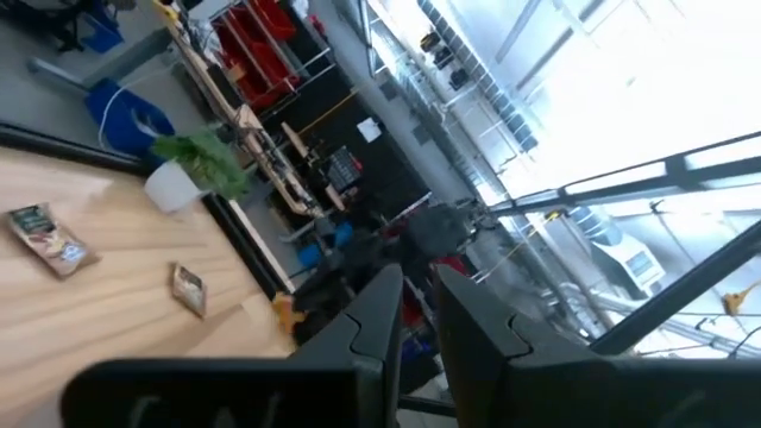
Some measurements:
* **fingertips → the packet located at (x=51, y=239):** 16 inches
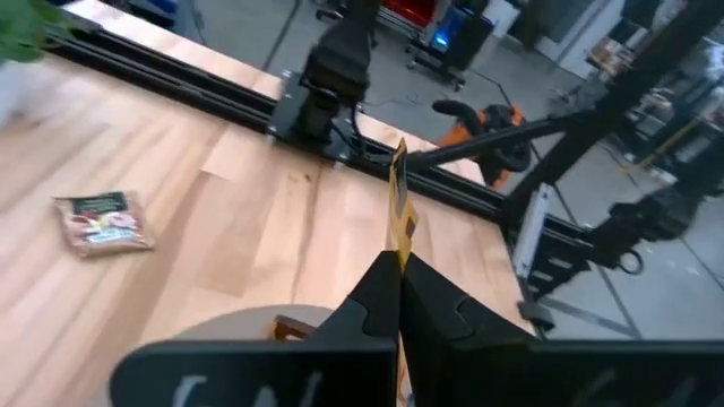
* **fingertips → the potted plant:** 16 inches
